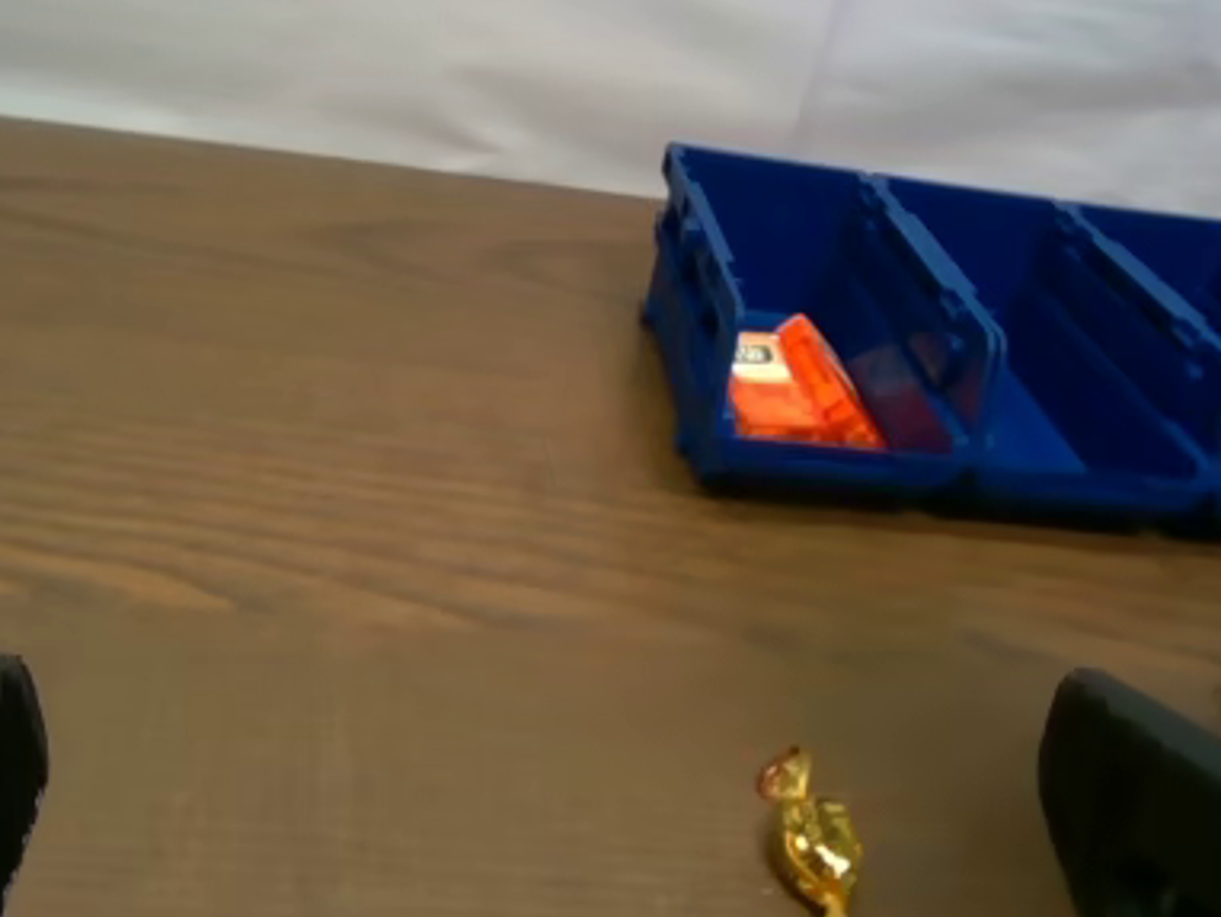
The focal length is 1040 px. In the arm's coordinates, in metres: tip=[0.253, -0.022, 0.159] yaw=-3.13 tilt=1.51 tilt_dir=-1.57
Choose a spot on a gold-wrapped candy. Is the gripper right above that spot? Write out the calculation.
Gold-wrapped candy: pixel (816, 851)
Where the gripper would land: below the picture
Gap right in the picture ≈ 0.098 m
Gap up in the picture ≈ 0.104 m
Picture right, in the arm's axes = (cos(yaw), sin(yaw)) = (cos(-3.13), sin(-3.13)) = (-1.000, -0.012)
Picture up, in the arm's axes = (-sin(yaw), cos(yaw)) = (0.012, -1.000)
Move = gap right × picture right + gap up × picture up = 0.098 × (-1.000, -0.012) + 0.104 × (0.012, -1.000) = (-0.097, -0.105) m
New position = tip + move = (0.253, -0.022) + (-0.097, -0.105) = (0.156, -0.127) m
Length of the move = √((-0.097)² + (-0.105)²) = 0.143 m
Lined up (within 0.02 m)? 0.143 ≥ 0.02, so no
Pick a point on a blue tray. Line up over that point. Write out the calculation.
Blue tray: pixel (1059, 330)
Where the gripper would land: below the picture
Gap right in the picture ≈ 0.247 m
Gap up in the picture ≈ 0.360 m
Picture right, in the arm's axes = (cos(yaw), sin(yaw)) = (cos(-3.13), sin(-3.13)) = (-1.000, -0.012)
Picture up, in the arm's axes = (-sin(yaw), cos(yaw)) = (0.012, -1.000)
Move = gap right × picture right + gap up × picture up = 0.247 × (-1.000, -0.012) + 0.360 × (0.012, -1.000) = (-0.243, -0.363) m
New position = tip + move = (0.253, -0.022) + (-0.243, -0.363) = (0.010, -0.385) m
Length of the move = √((-0.243)² + (-0.363)²) = 0.437 m
Lined up to begin with (within 0.02 m)? 0.437 ≥ 0.02, so no
